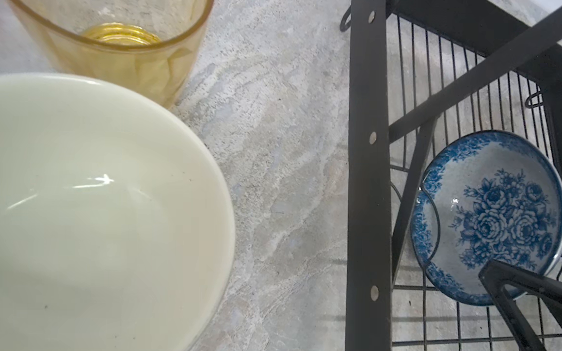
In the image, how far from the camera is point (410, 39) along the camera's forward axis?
340 mm

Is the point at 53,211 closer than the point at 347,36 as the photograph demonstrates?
Yes

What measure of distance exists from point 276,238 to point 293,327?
59 mm

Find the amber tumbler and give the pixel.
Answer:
[100,0]

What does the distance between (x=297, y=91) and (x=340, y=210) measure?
0.098 metres

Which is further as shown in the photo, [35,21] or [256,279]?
[256,279]

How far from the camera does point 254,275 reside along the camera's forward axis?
22.3 centimetres

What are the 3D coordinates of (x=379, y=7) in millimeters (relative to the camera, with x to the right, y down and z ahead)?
(74, -115, 240)

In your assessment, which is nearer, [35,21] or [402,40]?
[35,21]

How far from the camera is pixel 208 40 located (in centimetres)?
26.3

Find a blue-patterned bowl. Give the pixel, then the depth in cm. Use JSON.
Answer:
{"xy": [492, 217], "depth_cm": 22.5}

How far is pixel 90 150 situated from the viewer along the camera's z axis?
0.495 ft

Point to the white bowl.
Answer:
(24, 241)

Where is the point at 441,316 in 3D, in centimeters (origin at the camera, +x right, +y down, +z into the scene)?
(14.0, 11.5, 25.9)

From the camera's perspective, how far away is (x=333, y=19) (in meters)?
0.311

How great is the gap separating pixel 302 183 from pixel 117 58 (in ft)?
0.473

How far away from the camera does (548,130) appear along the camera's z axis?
14.02 inches

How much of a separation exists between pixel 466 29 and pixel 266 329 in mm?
322

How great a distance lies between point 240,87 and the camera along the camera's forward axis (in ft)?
0.853

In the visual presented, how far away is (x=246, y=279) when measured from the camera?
22.1 centimetres
